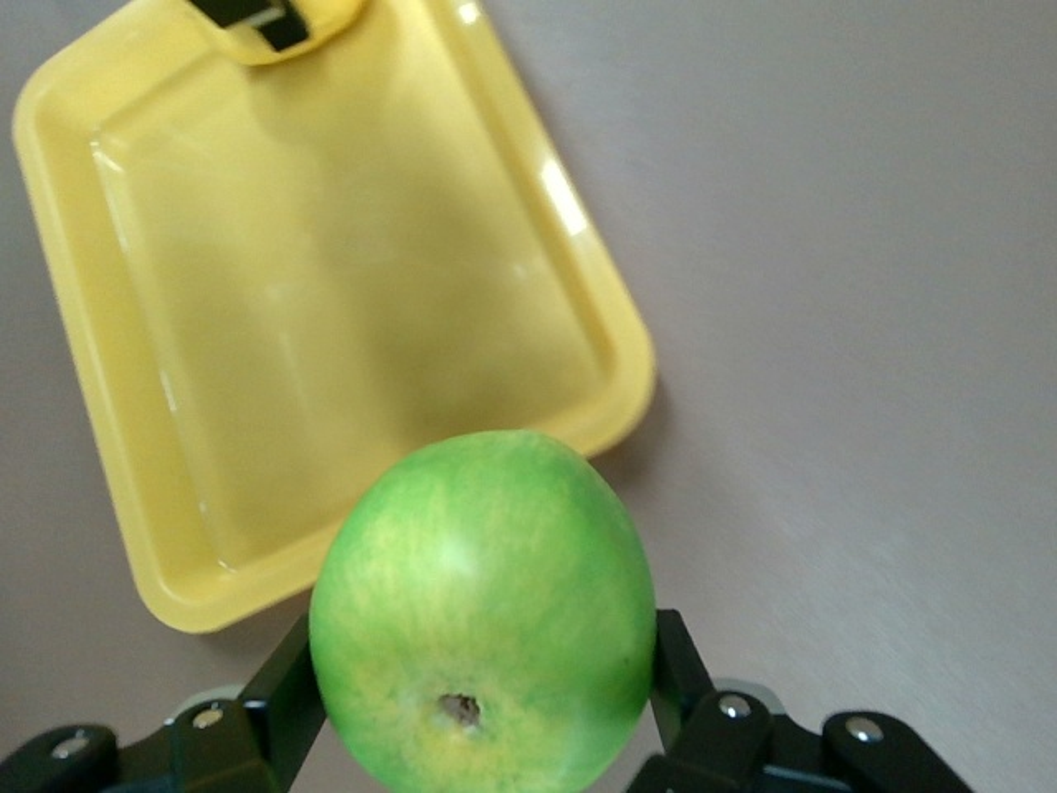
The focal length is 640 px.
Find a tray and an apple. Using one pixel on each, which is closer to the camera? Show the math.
Tray: pixel (327, 260), depth ≈ 32.5 cm
Apple: pixel (483, 623), depth ≈ 11.4 cm
Comparison: 11.4 < 32.5
Closer: apple
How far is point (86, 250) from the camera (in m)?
0.339
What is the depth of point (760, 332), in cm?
27.1
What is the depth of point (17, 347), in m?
0.376
